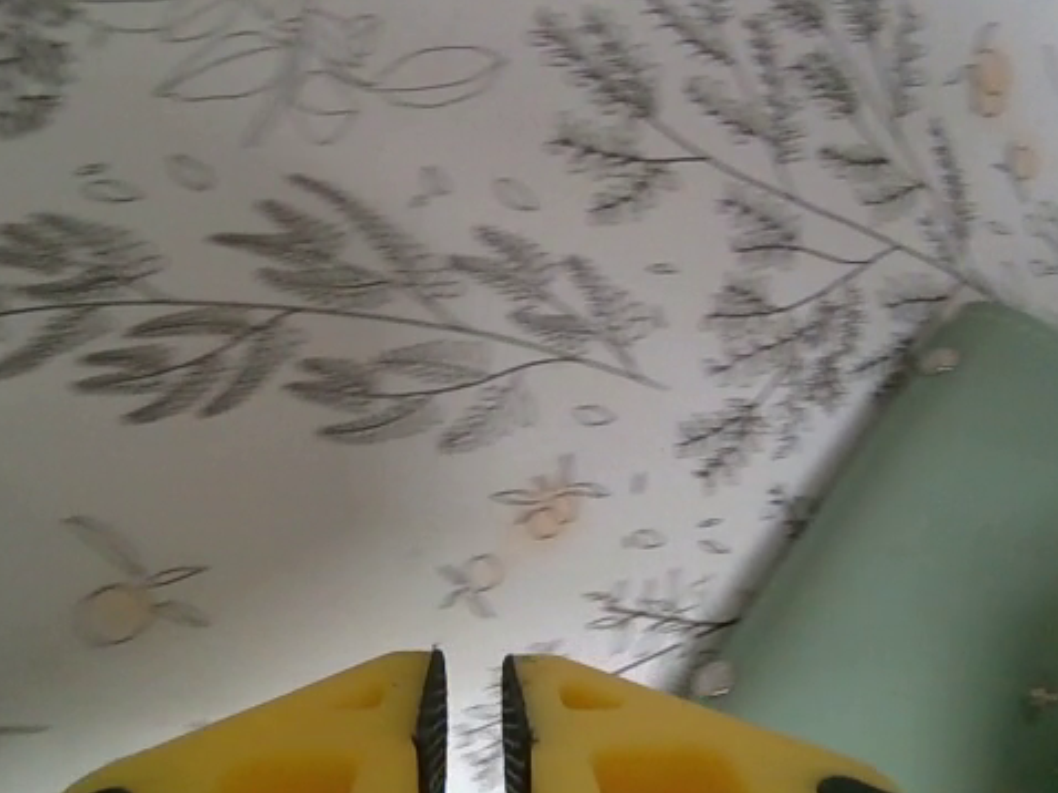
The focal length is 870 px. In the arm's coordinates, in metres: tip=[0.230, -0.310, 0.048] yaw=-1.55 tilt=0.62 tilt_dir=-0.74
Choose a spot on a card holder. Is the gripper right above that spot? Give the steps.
Card holder: pixel (952, 574)
Going straight down, the gripper lands at: (370, 613)
Gap right in the image ≈ 0.108 m
Gap up in the image ≈ -0.005 m (measured parallel to the ground, though from here the point appears above the landing spot)
Image right, in the arm's axes = (cos(yaw), sin(yaw)) = (cos(-1.55), sin(-1.55)) = (0.021, -1.000)
Image up, in the arm's axes = (-sin(yaw), cos(yaw)) = (1.000, 0.021)
Move = gap right × image right + gap up × image up = 0.108 × (0.021, -1.000) + (-0.005) × (1.000, 0.021) = (-0.003, -0.108) m
New position = tip + move = (0.230, -0.310) + (-0.003, -0.108) = (0.227, -0.418) m
Length of the move = √((-0.003)² + (-0.108)²) = 0.108 m
Lined up (within 0.02 m)? 0.108 ≥ 0.02, so no
